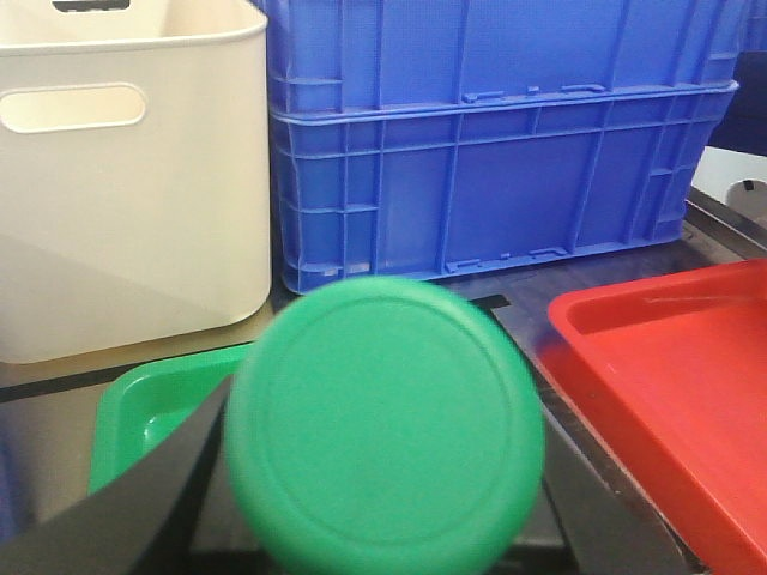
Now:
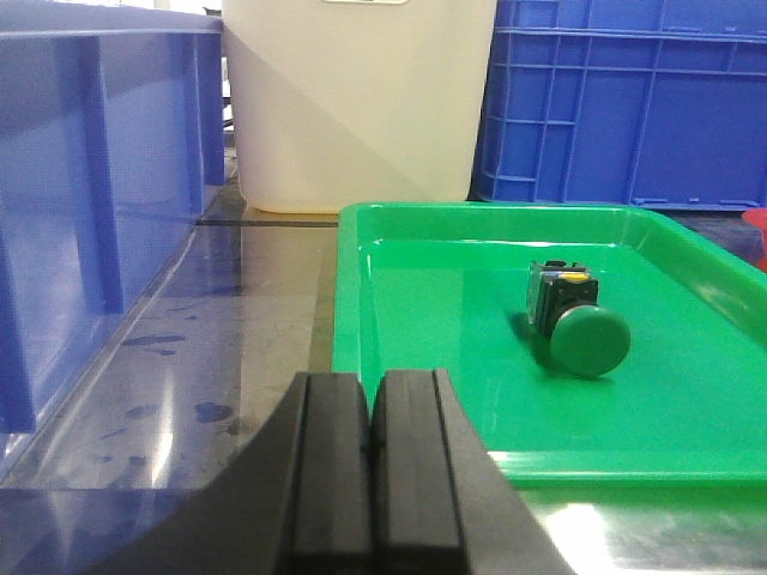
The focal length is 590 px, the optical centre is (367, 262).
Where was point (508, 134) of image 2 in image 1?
[306, 225]
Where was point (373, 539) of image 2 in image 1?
out of view
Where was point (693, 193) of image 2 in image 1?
[504, 249]
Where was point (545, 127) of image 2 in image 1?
[345, 216]
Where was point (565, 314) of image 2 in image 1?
out of view
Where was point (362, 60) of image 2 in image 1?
[96, 195]
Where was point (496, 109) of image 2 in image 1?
[289, 196]
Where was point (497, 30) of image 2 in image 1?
[275, 118]
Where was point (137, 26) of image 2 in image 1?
out of view
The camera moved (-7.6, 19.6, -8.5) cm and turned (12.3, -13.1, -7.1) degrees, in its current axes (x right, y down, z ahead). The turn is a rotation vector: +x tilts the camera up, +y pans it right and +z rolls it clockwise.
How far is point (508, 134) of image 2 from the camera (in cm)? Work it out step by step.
Same point in image 1: (306, 225)
Lens distortion: small
Corrected for the turn = (306, 225) rotated by (-12.3, 13.1, 7.1) degrees = (439, 354)
Parallax in y = 354 - 134 = 220 px
Pixels from centre = 354 - 262 = 92 px
Depth = (focal length · move down - pixels from centre · move ahead) / parallax = (590 · 19.6 - 92 · (-8.5)) / 220 = (11564 - (-782)) / 220 = 12346 / 220 = 56.1 cm
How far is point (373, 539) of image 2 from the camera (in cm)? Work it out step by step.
Same point in image 1: out of view, so can't triangulate
Estimated depth ≈ 7.0 cm
